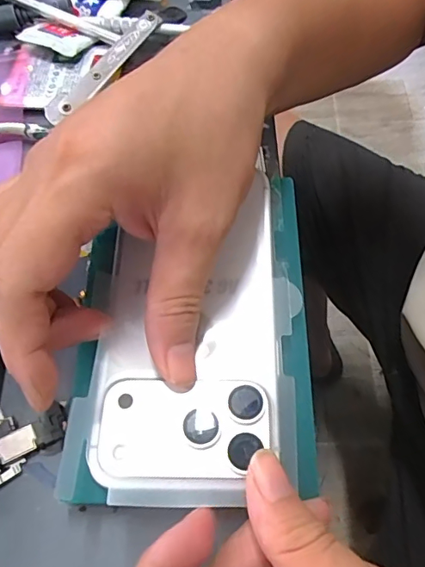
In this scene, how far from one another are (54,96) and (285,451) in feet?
0.853

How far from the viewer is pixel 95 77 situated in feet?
1.039

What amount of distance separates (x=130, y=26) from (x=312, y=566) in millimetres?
336

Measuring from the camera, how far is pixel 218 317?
220 mm

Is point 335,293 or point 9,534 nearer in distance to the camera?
point 9,534

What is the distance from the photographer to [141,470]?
0.187 m

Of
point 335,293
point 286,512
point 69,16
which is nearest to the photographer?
point 286,512

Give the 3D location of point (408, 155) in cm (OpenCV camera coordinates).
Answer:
(50.8, -33.0, 124.1)

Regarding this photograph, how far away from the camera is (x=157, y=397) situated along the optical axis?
0.659ft

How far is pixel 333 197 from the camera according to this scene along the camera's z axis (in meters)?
0.576

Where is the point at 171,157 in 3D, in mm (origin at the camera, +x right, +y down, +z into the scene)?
(-14, -45, 173)

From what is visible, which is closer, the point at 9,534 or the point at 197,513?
the point at 197,513

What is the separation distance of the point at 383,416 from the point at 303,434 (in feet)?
2.653

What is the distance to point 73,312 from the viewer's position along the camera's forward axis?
0.667ft

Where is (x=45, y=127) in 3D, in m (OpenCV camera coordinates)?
(-0.102, -0.095, 0.298)

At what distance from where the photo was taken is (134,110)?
6.70 inches

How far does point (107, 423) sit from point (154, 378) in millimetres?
26

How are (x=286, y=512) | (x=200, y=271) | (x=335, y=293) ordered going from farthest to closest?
(x=335, y=293) > (x=200, y=271) > (x=286, y=512)

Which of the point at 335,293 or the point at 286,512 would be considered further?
the point at 335,293

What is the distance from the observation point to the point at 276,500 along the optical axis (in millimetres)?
171

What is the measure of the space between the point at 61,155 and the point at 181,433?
0.374 ft

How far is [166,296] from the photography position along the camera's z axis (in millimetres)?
193

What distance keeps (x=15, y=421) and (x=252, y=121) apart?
0.171 meters
